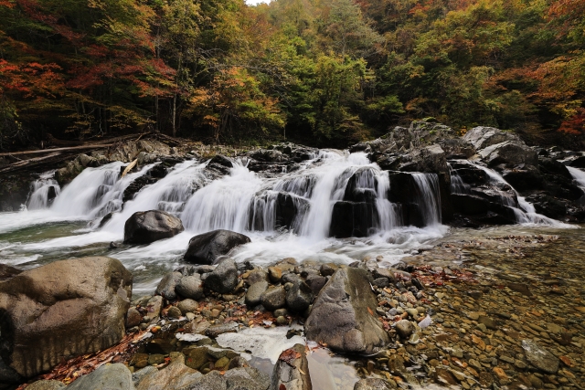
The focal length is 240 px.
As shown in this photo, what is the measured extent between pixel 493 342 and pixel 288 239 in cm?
549

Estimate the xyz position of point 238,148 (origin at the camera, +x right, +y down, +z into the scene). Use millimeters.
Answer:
(-4029, -3453, 18094)

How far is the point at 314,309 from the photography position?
2920 mm

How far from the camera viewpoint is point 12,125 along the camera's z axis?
1194cm

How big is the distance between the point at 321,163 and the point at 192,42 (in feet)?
38.1

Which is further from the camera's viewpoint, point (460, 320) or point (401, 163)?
point (401, 163)

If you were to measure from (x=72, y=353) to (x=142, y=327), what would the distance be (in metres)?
0.66

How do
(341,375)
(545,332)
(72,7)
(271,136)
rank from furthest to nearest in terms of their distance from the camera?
(271,136) > (72,7) > (545,332) > (341,375)

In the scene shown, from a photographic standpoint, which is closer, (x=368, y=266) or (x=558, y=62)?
(x=368, y=266)

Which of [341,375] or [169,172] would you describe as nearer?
[341,375]

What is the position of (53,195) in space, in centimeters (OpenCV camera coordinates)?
(-1118, 0, 1142)

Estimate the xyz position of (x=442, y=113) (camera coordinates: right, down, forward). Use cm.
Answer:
(1156, -625, 1878)

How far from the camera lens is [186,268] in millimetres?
4543

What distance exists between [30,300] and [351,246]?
609 centimetres

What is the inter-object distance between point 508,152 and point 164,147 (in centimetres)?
1760

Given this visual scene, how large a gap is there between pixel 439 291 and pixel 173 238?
22.5 ft

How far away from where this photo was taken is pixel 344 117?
69.3 ft

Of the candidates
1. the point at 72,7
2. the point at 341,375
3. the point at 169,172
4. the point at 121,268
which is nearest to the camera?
the point at 341,375

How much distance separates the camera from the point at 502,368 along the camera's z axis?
224cm

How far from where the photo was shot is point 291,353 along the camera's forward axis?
7.25 feet

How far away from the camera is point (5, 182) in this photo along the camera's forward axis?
1098 centimetres

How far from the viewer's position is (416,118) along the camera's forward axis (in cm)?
2045

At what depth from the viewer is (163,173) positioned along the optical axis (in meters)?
11.2
